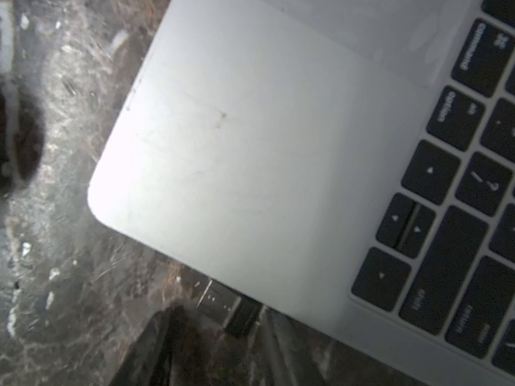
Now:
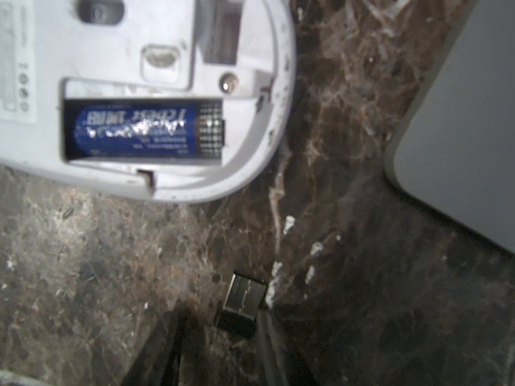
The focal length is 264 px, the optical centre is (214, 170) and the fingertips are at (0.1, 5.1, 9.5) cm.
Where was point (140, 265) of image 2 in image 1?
out of view
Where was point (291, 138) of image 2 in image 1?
[22, 167]
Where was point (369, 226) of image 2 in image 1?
[104, 251]
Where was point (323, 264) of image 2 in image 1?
[62, 289]
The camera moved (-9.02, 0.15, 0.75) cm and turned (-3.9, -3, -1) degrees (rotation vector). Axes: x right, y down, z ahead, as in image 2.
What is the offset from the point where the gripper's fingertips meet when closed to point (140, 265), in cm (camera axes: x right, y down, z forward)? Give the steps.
Same point in image 1: out of view, so can't triangulate
Estimated depth ≈ 9.6 cm
Right of the camera ≈ -2.7 cm
Down from the camera ≈ 3.2 cm
Offset = (right, down, depth) − fingertips = (-2.7, 3.2, 9.6) − (0.1, 5.1, 9.5) = (-2.8, -1.9, 0.1) cm
Would the fingertips close on that exact spot? maybe
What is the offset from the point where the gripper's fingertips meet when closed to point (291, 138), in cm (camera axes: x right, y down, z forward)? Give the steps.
Same point in image 1: (22, 167)
Lens distortion: small
Corrected for the turn = (22, 167) rotated by (3.9, 3, 1) degrees = (42, 146)
Disparity in x = 42 − 291 = -249 px
Pixels from centre = 42 − 214 = -172 px
Depth = (focal length × move right − pixels from centre × move ahead) / disparity = (264 × (-9.02) − (-172) × 0.75) / (-249) = (-2381.28 − (-129)) / (-249) = -2252.28 / (-249) = 9.0 cm
Right of the camera = (x − centre x) × depth / focal length = (291 − 214) × 9.0 / 264 = 2.6 cm
Down from the camera = (y − centre y) × depth / focal length = (138 − 170) × 9.0 / 264 = -1.1 cm
Offset = (right, down, depth) − fingertips = (2.6, -1.1, 9.0) − (0.1, 5.1, 9.5) = (2.5, -6.2, -0.5) cm
Would the fingertips close on that exact spot? no
